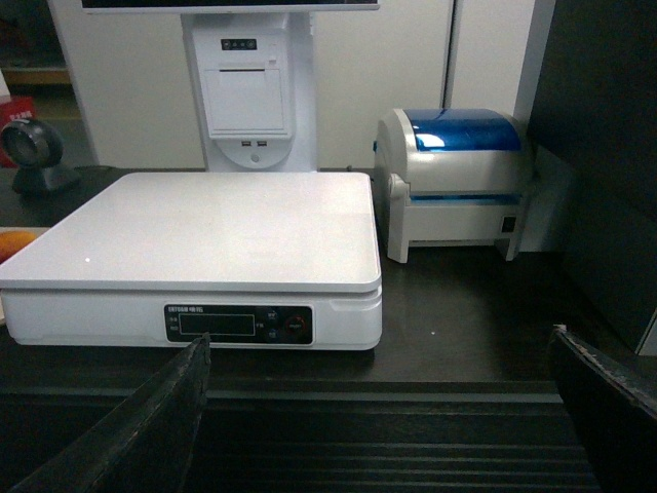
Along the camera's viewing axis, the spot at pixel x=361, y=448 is 40.5 centimeters out.
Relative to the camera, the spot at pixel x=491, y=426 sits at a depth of 39.6 centimeters.
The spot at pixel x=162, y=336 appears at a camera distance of 37.3 centimeters.
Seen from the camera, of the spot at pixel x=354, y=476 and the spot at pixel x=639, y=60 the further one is the spot at pixel x=354, y=476.
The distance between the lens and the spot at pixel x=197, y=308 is 35.9 centimeters.
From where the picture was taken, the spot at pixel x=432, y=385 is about 37.4 centimeters away.
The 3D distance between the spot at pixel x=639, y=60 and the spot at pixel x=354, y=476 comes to 43.9 centimeters.
